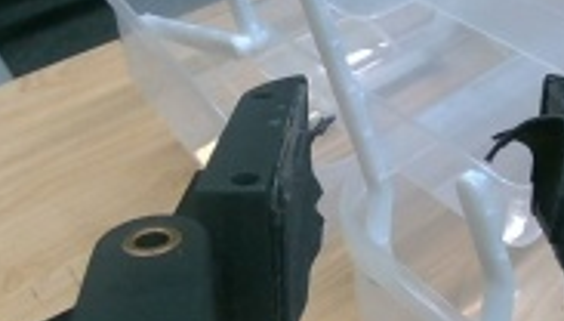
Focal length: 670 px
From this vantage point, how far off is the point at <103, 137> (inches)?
~18.5in

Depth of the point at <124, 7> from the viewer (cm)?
~34.7cm

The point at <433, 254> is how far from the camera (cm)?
~36.4cm

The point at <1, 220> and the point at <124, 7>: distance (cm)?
~15.7cm

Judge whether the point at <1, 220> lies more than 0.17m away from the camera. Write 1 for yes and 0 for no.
1

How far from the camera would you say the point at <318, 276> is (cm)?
~36.4cm

